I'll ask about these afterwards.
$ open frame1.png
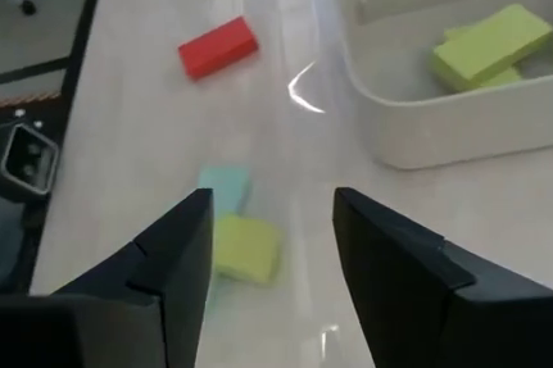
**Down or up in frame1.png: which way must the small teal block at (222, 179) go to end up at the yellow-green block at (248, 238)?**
down

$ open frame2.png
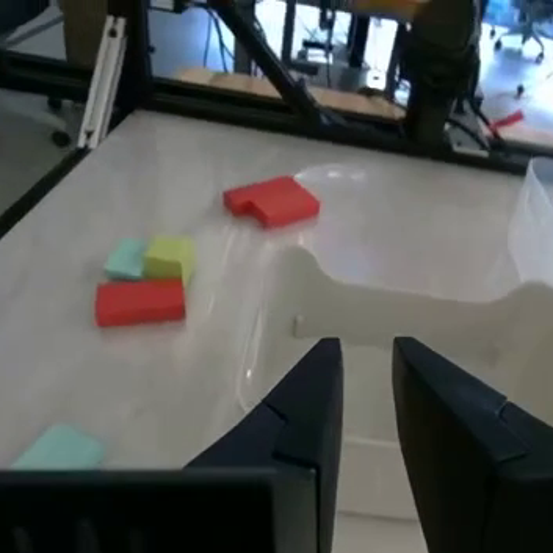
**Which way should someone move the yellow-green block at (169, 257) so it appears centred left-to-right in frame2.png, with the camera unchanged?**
right

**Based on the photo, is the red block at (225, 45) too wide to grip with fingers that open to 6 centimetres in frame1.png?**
no

